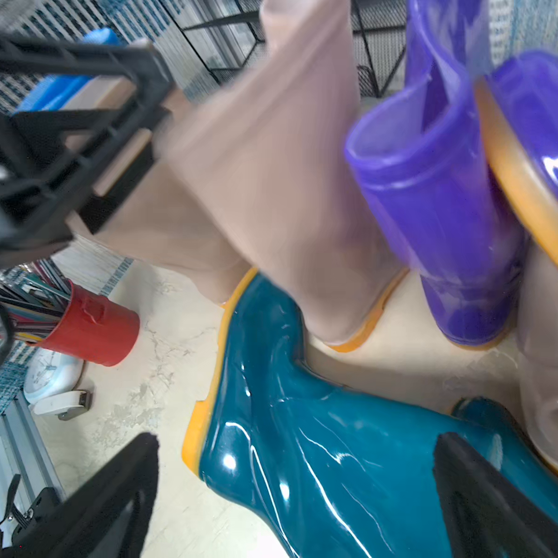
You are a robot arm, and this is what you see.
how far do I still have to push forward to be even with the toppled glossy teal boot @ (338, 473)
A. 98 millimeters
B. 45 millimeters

A. 98 millimeters

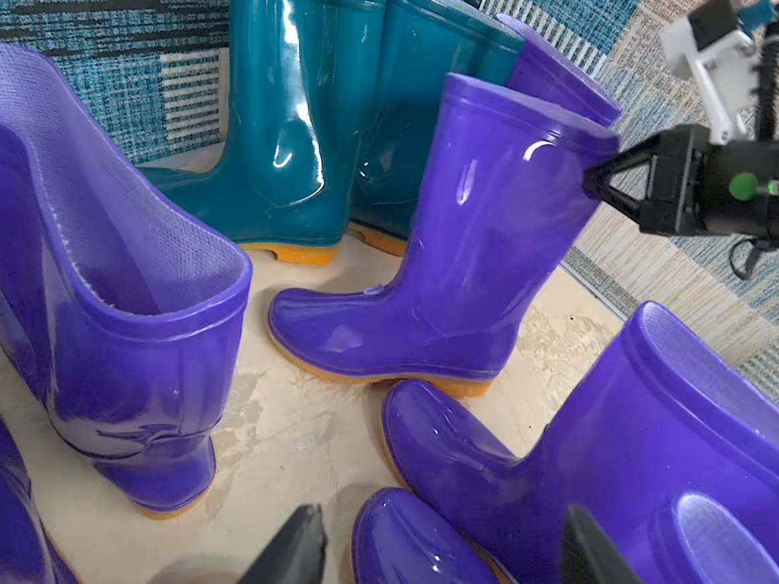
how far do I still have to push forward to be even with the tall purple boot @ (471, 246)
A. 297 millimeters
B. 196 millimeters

A. 297 millimeters

